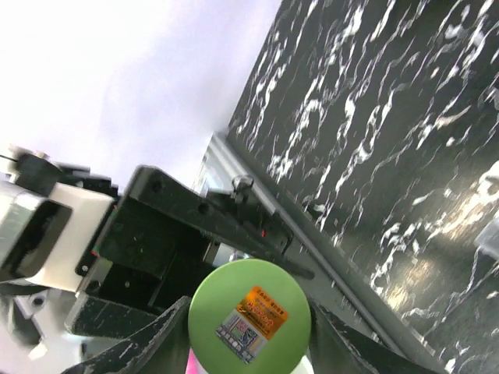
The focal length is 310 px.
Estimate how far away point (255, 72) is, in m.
0.612
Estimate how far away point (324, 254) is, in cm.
45.5
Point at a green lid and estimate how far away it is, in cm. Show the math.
Position in the image: (250, 311)
Endpoints: (189, 316), (310, 316)
Apparent size = 310 − 189 = 121 px
True size ≈ 4.7 cm
Depth = focal length × true size ÷ apparent size = 310 × 4.7 ÷ 121 = 12.0 cm
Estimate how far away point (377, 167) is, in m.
0.394
